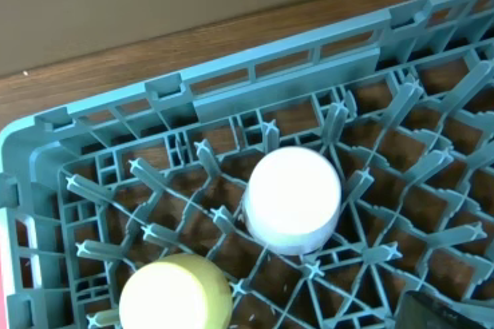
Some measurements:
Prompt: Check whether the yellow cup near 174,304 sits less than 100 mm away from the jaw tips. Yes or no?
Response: No

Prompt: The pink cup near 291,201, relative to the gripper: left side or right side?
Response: right

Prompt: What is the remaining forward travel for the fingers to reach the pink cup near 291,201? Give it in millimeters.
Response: 165

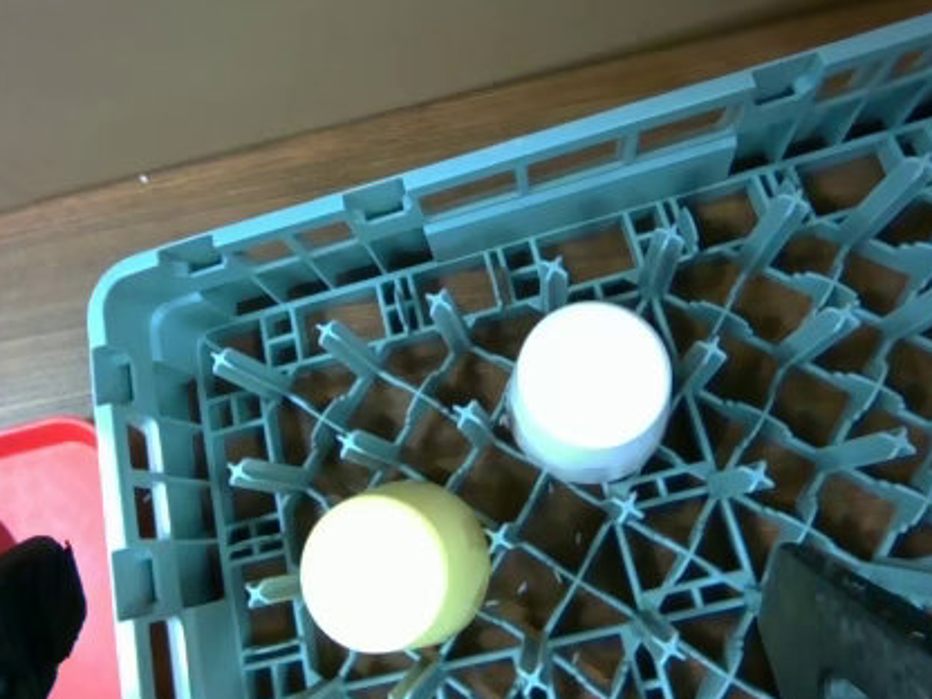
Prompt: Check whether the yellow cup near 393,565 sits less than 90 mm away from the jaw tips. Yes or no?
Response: No

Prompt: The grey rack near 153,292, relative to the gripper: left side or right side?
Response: left

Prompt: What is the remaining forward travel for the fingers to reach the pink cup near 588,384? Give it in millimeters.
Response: 167

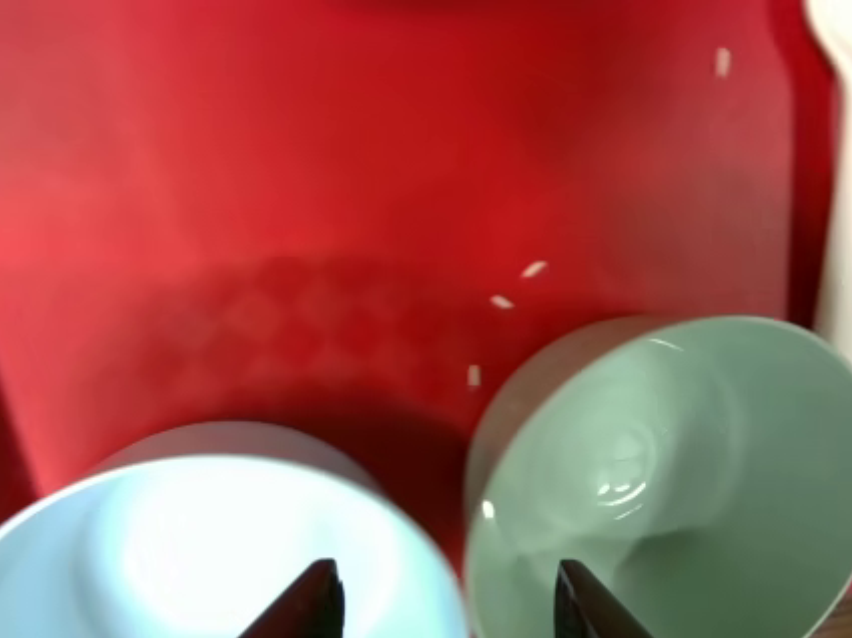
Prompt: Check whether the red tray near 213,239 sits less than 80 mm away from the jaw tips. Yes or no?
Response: No

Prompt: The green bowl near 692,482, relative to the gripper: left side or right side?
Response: right

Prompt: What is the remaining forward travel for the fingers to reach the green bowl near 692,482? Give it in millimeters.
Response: 105

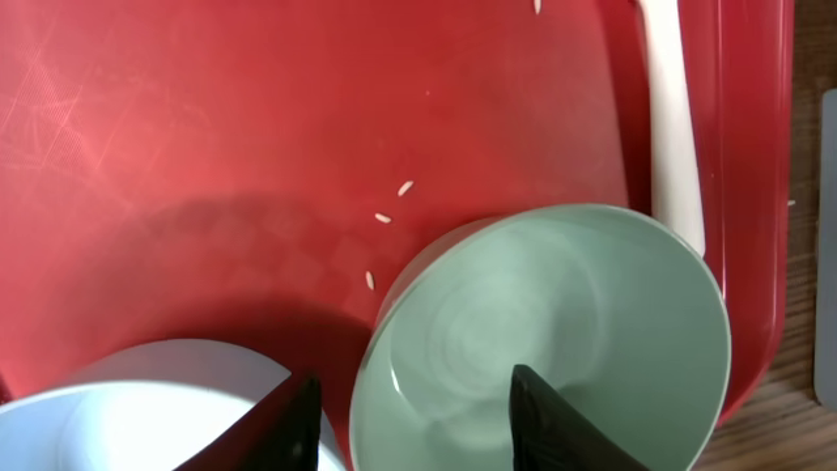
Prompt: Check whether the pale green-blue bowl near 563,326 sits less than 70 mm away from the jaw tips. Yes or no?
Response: No

